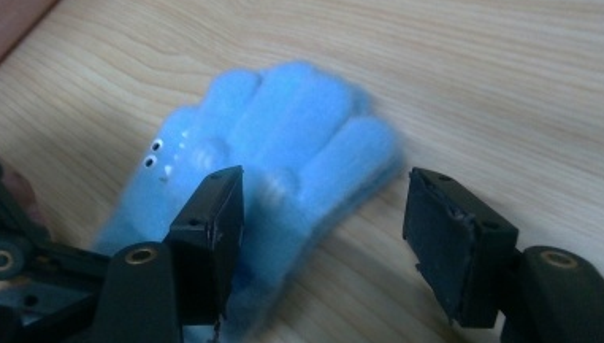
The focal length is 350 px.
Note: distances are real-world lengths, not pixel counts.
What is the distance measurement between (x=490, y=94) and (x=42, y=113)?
0.709 feet

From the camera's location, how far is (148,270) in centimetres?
6.1

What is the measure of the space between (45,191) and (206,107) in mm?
101

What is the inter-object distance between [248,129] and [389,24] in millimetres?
80

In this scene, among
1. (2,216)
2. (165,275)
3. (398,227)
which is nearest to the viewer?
(165,275)

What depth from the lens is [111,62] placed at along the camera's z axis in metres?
0.183

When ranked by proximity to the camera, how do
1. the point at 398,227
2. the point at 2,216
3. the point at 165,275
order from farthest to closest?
the point at 398,227 > the point at 2,216 > the point at 165,275

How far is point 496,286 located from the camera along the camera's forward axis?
0.224 feet

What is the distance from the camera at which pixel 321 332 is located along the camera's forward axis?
10.5cm

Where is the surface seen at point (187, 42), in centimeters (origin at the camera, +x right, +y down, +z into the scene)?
(-5.8, -6.5, 17.3)

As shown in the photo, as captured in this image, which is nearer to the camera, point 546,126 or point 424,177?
point 424,177

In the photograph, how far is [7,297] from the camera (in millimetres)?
72

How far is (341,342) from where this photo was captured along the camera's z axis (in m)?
0.102

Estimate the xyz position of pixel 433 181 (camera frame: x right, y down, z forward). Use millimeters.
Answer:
(31, 2, 83)

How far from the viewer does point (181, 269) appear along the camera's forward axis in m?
0.069

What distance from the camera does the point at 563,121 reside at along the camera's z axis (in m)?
0.111

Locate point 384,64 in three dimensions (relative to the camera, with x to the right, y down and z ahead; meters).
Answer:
(0.032, -0.042, 0.137)

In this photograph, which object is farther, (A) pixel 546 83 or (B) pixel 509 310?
(A) pixel 546 83

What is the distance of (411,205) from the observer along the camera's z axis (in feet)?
0.298

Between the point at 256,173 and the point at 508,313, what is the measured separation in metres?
0.066

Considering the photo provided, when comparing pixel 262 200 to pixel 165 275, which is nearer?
pixel 165 275

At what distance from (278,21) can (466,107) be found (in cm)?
9.3

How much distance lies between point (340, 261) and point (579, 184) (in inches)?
2.91
